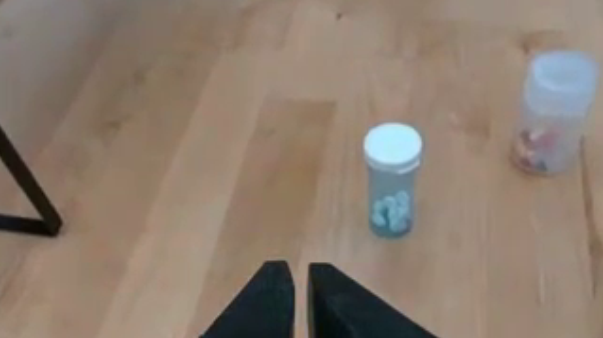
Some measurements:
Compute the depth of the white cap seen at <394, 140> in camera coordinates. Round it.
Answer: roughly 0.28 metres
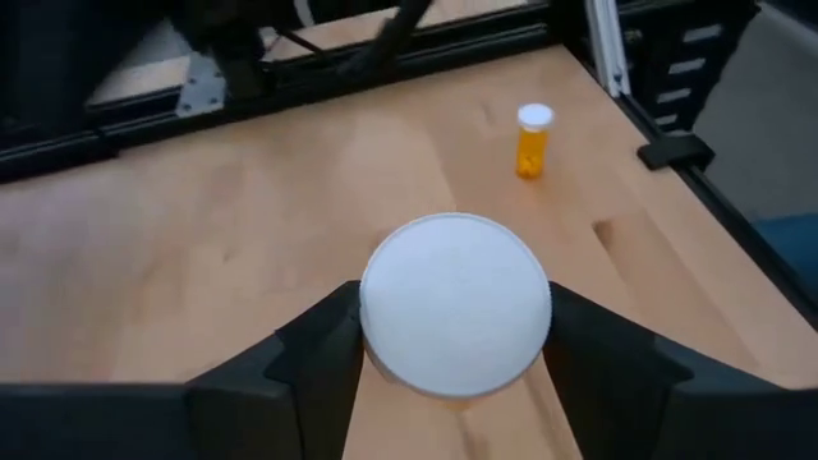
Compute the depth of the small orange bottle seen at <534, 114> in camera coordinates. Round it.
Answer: roughly 0.32 metres
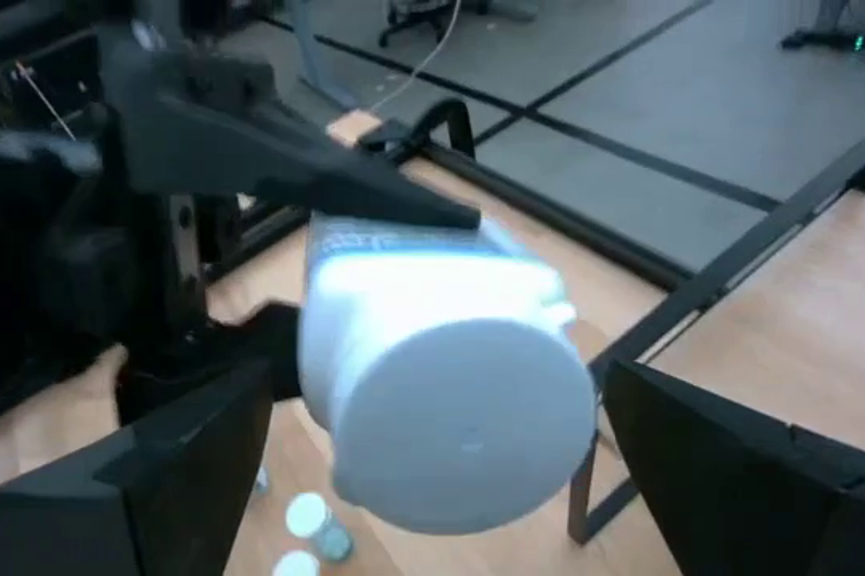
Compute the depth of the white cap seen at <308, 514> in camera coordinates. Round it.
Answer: roughly 0.31 metres
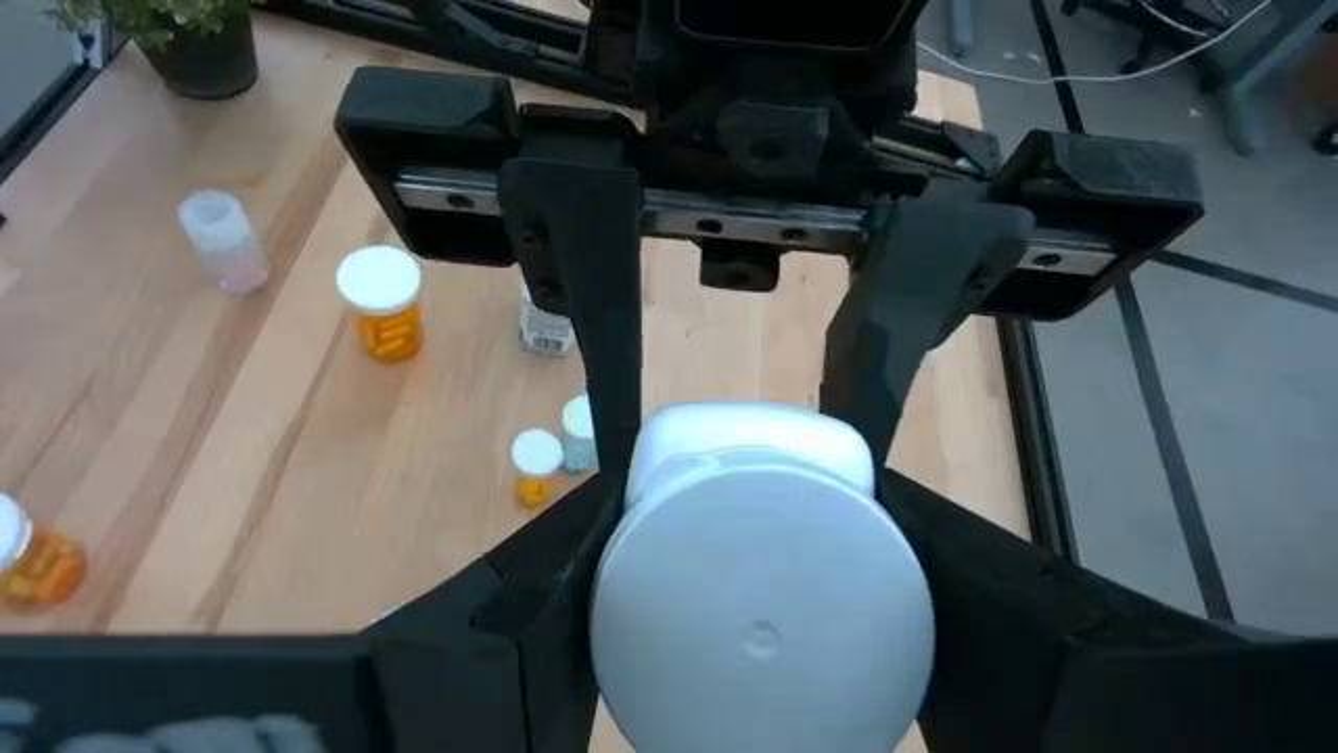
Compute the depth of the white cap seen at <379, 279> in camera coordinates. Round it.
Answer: roughly 0.38 metres
